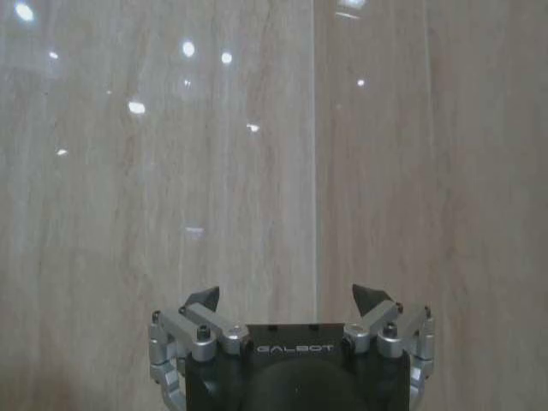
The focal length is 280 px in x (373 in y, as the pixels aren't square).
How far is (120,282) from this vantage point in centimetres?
32.7

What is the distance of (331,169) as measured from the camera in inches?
16.82

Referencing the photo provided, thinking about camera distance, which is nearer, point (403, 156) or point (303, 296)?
point (403, 156)

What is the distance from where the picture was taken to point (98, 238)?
331 mm

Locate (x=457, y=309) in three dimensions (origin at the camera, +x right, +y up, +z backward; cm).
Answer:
(14.7, -6.0, -21.9)

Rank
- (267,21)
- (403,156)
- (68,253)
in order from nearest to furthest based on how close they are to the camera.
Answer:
(403,156) < (68,253) < (267,21)

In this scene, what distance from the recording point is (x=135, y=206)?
34.7 cm

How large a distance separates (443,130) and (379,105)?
0.337 feet

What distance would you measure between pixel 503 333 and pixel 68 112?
482 mm

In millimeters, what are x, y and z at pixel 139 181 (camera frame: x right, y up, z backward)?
(-177, 28, -354)

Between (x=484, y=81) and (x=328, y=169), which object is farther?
(x=328, y=169)

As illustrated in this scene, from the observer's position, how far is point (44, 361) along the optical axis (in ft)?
1.07

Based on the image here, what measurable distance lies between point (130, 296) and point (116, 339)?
3.9 cm

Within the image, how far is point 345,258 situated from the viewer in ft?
1.26

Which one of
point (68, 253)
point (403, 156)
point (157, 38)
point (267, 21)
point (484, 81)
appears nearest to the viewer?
point (484, 81)

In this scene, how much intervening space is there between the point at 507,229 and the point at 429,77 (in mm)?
131

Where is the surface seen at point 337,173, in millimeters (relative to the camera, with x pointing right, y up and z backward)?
(95, 42, -421)

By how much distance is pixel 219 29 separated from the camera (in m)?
0.43

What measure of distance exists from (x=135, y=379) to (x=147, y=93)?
27.8 centimetres

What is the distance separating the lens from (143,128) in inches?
14.52

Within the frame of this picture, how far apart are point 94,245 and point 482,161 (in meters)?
0.40

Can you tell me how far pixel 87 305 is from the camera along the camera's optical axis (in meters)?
0.32

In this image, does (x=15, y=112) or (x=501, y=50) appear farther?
(x=15, y=112)
